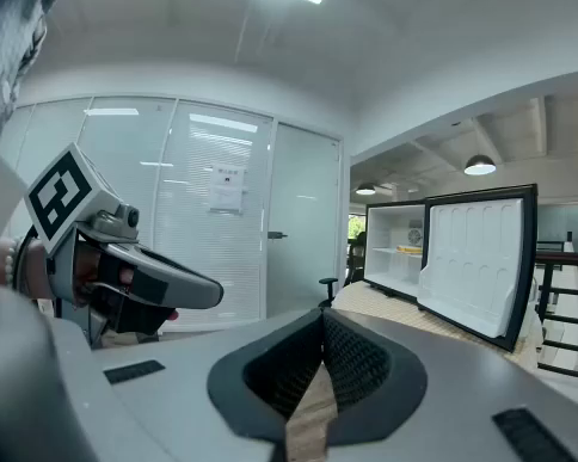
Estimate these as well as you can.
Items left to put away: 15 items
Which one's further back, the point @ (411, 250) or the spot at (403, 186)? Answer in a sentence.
As for the point @ (411, 250) and the spot at (403, 186), the farther away is the spot at (403, 186).
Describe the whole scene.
A gripper with dark textured jaws is in the foreground, and another gripper-like device with a black-and-white square marker is on the left. On the right, a small fridge with its door open stands on a table. Behind them are glass partitions with blinds and a white ceiling with hanging lamps.
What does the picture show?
It shows a wide-angle view from a gripper in an office-like room, with an open small fridge on a table and glass partitions behind.
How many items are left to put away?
There are 15 items left to put away.
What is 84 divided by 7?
84 divided by 7 is 12.
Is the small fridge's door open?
Yes, it's open.
